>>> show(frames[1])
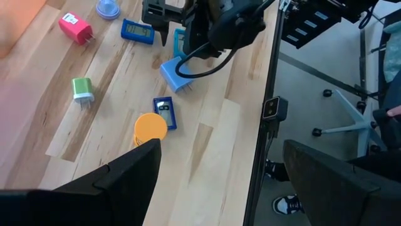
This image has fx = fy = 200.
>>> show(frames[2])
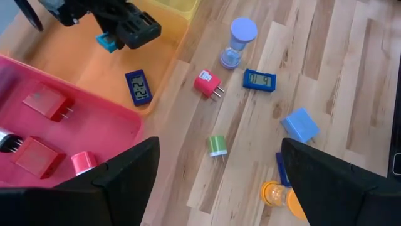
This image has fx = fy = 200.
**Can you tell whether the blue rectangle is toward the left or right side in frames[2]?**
left

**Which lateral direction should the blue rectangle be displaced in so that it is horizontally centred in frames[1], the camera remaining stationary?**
right

